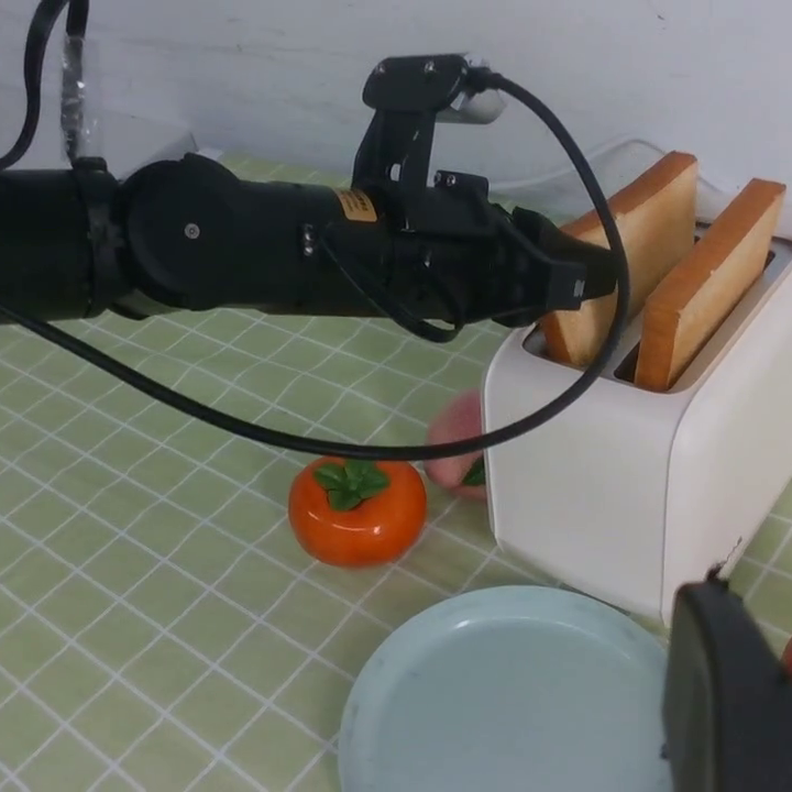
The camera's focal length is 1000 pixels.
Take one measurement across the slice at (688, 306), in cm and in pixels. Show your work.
Real size ≈ 12.3 cm
Edges: (635, 373), (784, 186)
Size in pixels = √((784 - 635)² + (373 - 186)²) = 239 px
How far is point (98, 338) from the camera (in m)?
0.955
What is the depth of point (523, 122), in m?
0.924
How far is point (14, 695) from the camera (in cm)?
64.4
